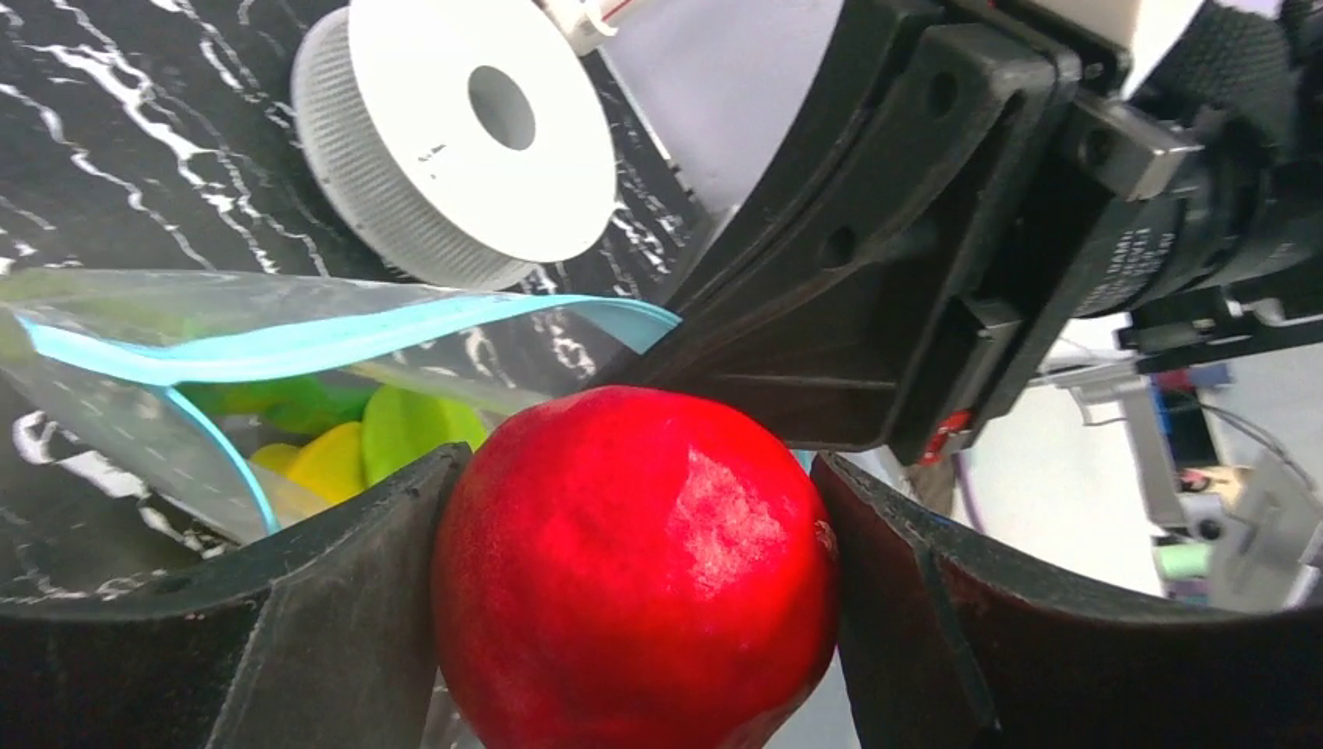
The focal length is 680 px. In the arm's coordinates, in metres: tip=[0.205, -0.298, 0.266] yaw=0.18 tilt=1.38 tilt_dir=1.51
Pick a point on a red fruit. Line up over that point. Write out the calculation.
Red fruit: pixel (632, 568)
Spot straight below the gripper: (204, 556)
Offset right in the image ≈ -0.036 m, ignoring height (the point only appears right of the landing spot because of the viewpoint)
Offset up in the image ≈ -0.028 m
Image right, in the arm's axes = (cos(yaw), sin(yaw)) = (cos(0.18), sin(0.18)) = (0.984, 0.179)
Image up, in the arm's axes = (-sin(yaw), cos(yaw)) = (-0.179, 0.984)
Move = offset right × image right + offset up × image up = -0.036 × (0.984, 0.179) + (-0.028) × (-0.179, 0.984) = (-0.030, -0.034) m
New position = tip + move = (0.205, -0.298) + (-0.030, -0.034) = (0.175, -0.332) m
Distance to move = √((-0.030)² + (-0.034)²) = 0.045 m
Lined up to begin with (within 0.02 m)? 0.045 ≥ 0.02, so no
